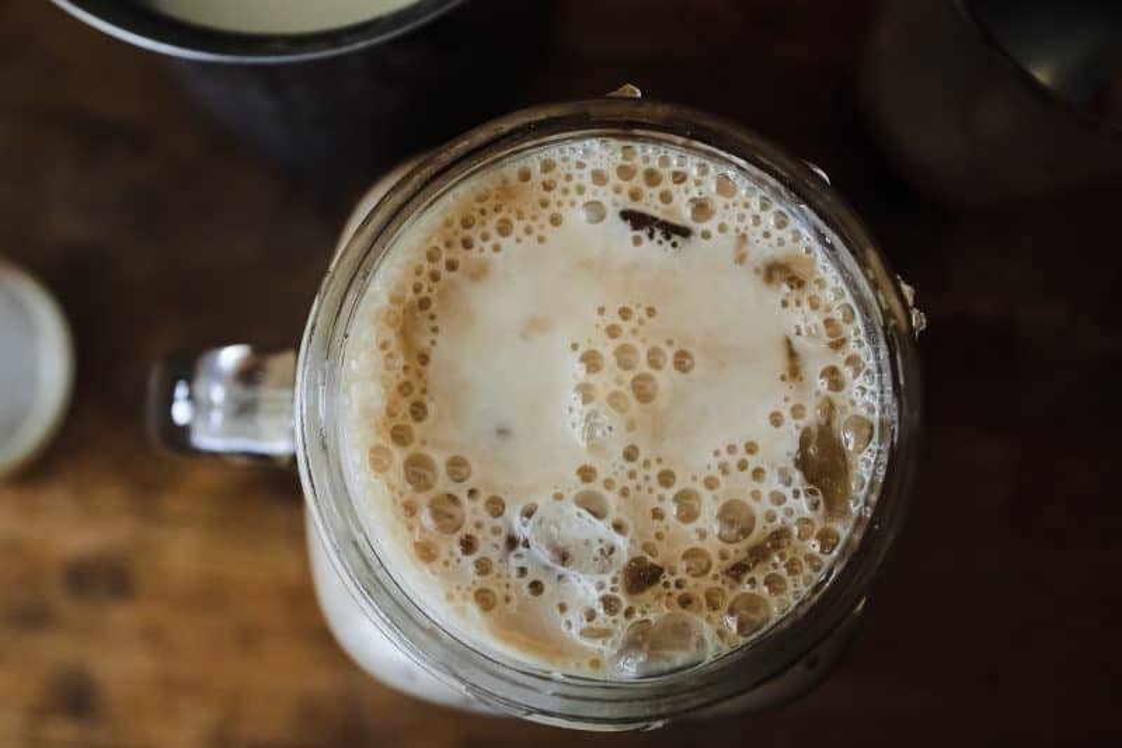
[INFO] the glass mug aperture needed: 96mm
